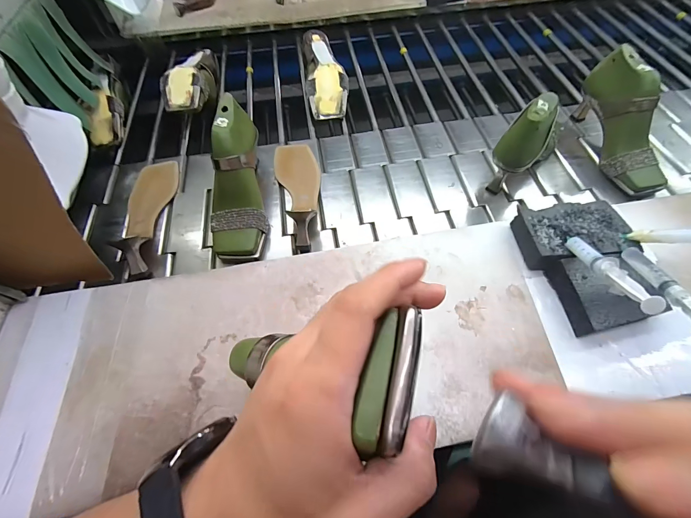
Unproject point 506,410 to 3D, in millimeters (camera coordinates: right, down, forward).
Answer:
(54, 51, 109)

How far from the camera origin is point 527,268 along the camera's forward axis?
16.52 inches

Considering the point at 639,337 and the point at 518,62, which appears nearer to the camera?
the point at 639,337

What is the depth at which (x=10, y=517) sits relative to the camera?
0.30m

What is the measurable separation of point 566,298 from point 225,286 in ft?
1.36

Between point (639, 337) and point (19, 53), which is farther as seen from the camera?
point (19, 53)

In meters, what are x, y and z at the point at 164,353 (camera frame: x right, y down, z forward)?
(-0.206, 0.107, 0.369)

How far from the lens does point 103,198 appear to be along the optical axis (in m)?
0.57

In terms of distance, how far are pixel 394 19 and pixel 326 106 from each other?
44.0 centimetres

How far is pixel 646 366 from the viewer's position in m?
0.36

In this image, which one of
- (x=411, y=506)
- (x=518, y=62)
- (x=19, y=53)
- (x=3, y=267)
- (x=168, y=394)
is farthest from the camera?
(x=518, y=62)

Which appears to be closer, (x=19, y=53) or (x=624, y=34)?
(x=19, y=53)

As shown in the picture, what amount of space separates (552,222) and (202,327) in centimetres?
45.6

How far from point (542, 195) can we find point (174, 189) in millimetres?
641

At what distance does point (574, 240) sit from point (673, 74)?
0.68m

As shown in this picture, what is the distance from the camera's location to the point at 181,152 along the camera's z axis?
62.6cm

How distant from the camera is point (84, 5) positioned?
0.71m

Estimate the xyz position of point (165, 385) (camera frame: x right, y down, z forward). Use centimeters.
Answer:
(-19.7, 13.9, 35.5)

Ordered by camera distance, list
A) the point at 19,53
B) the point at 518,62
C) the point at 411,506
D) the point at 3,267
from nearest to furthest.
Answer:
the point at 411,506, the point at 3,267, the point at 19,53, the point at 518,62

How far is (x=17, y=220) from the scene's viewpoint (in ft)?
1.27

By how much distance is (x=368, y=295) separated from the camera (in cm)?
14.5

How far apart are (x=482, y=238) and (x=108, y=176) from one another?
64.9 cm

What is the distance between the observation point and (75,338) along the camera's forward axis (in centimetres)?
38.4
